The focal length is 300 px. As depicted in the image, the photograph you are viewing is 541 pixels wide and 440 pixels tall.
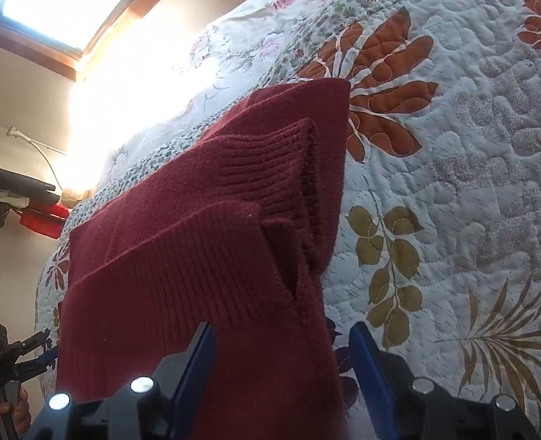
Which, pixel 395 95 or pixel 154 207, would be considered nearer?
pixel 395 95

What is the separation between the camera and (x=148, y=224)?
0.225m

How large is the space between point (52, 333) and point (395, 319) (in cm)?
62.9

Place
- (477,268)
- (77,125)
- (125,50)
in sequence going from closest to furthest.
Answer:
(477,268)
(125,50)
(77,125)

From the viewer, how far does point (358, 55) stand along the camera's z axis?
21.4 cm

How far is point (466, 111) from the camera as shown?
0.165m

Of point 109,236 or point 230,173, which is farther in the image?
point 109,236

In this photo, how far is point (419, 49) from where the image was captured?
0.185 metres

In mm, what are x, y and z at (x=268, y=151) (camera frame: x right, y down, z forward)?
(-1, -40, 171)

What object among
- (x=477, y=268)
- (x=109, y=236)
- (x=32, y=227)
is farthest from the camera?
(x=32, y=227)

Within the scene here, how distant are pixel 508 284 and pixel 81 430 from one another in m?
0.232

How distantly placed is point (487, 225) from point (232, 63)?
0.801 metres

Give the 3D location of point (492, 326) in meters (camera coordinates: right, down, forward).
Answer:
(0.148, 0.066, 0.147)

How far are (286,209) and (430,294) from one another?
117 mm

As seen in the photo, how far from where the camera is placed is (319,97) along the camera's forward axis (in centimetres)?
17.5

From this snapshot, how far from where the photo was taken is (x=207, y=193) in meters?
0.194

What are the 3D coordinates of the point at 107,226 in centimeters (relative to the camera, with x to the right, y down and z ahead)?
(-18.1, 0.2, 29.5)

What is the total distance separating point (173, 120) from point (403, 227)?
87.4cm

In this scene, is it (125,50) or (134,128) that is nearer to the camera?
(134,128)

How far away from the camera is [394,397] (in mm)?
65

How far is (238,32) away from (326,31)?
71.9cm

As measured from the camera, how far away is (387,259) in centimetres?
18.5

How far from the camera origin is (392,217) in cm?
19.2
